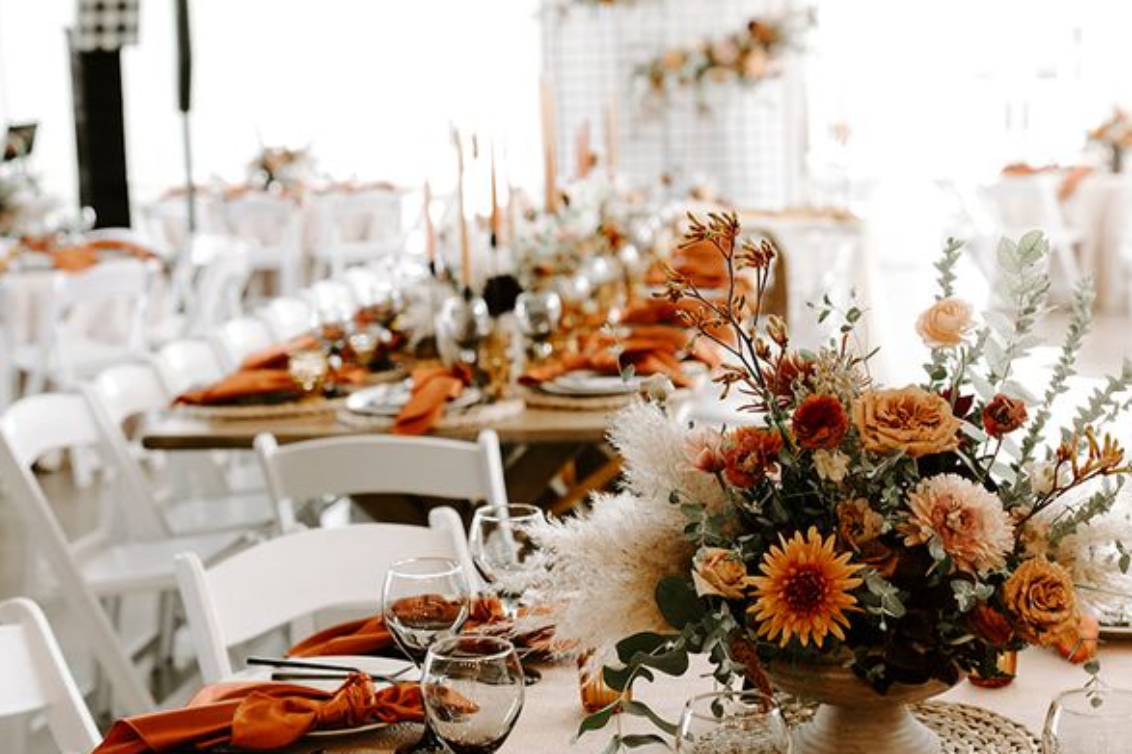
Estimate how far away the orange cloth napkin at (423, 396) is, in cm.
414.5
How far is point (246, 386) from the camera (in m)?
4.42
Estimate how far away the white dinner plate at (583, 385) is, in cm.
434.8
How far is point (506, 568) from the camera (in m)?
2.31
